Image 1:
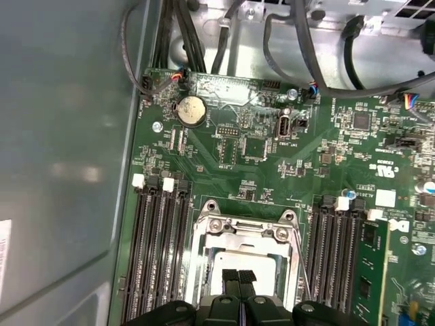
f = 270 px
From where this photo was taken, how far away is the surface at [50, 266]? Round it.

approximately 12 centimetres

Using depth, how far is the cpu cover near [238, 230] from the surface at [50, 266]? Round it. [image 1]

approximately 11 centimetres

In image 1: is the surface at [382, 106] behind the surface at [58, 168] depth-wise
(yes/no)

yes

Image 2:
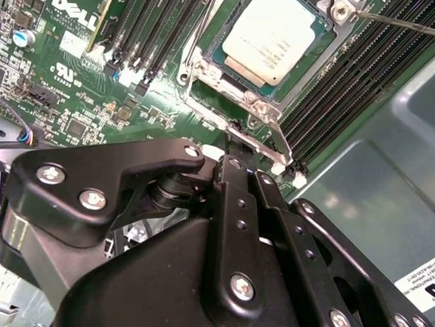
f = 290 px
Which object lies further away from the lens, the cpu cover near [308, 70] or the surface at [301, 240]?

the cpu cover near [308, 70]

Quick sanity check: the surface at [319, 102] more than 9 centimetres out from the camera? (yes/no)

yes

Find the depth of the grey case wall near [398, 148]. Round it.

approximately 17 centimetres

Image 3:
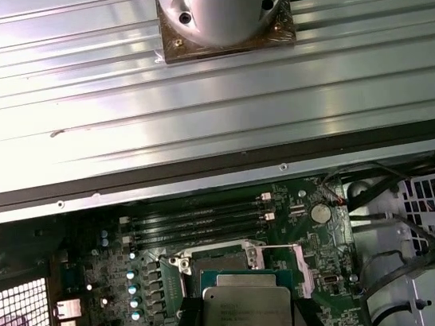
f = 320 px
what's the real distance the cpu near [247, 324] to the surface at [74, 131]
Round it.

approximately 33 centimetres

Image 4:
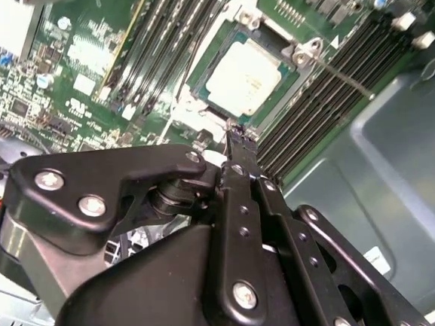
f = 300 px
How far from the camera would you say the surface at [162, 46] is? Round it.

approximately 20 centimetres

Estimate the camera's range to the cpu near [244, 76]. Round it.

approximately 21 centimetres

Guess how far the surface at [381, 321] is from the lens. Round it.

approximately 8 centimetres

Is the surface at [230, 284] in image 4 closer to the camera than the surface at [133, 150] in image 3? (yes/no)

yes

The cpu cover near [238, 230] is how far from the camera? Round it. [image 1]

approximately 18 centimetres

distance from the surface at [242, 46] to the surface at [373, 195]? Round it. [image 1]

approximately 15 centimetres

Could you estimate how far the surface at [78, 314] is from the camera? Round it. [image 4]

approximately 5 centimetres

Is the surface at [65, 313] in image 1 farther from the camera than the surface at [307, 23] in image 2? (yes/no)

no

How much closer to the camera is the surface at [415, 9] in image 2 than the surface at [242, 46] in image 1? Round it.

5 centimetres

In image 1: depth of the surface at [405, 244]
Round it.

approximately 19 centimetres

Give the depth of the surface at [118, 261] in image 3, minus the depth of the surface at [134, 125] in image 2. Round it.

13 centimetres

